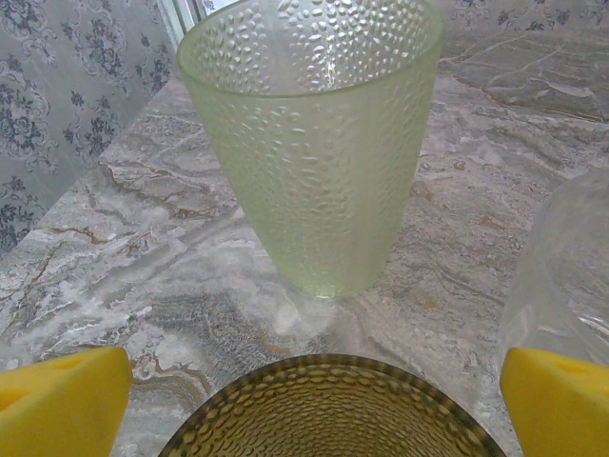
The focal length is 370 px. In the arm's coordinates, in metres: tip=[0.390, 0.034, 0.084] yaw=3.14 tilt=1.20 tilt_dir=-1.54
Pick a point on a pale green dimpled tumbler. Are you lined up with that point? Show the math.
Pale green dimpled tumbler: at (324, 202)
Going straight down, the gripper lands at: (330, 439)
Error right in the image ~ 0.005 m
Error up in the image ~ 0.048 m
Image right, in the arm's axes = (cos(yaw), sin(yaw)) = (cos(3.14), sin(3.14)) = (-1.000, 0.002)
Image up, in the arm's axes = (-sin(yaw), cos(yaw)) = (-0.002, -1.000)
Move = error right * image right + error up * image up = 0.005 * (-1.000, 0.002) + 0.048 * (-0.002, -1.000) = (-0.005, -0.048) m
Target = tip + move = (0.390, 0.034) + (-0.005, -0.048) = (0.385, -0.014) m
Distance to move = sqrt((-0.005)**2 + (-0.048)**2) = 0.048 m
Lined up (within 0.02 m)? 0.048 >= 0.02, so no
